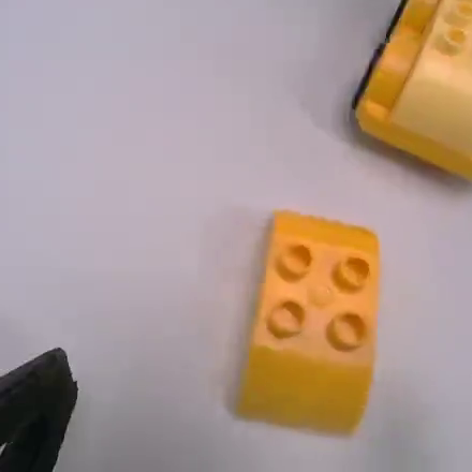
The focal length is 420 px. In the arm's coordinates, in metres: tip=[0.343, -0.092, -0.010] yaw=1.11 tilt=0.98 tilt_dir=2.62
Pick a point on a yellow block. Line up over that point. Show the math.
Yellow block: pixel (307, 372)
Going straight down, the gripper lands at: (273, 379)
Gap right in the picture ≈ 0.008 m
Gap up in the picture ≈ 0.001 m
Picture right, in the arm's axes = (cos(yaw), sin(yaw)) = (cos(1.11), sin(1.11)) = (0.445, 0.896)
Picture up, in the arm's axes = (-sin(yaw), cos(yaw)) = (-0.896, 0.445)
Move = gap right × picture right + gap up × picture up = 0.008 × (0.445, 0.896) + 0.001 × (-0.896, 0.445) = (0.003, 0.008) m
New position = tip + move = (0.343, -0.092) + (0.003, 0.008) = (0.346, -0.084) m
Distance to move = √(0.003² + 0.008²) = 0.009 m
Lined up to begin with (within 0.02 m)? 0.009 < 0.02, so yes
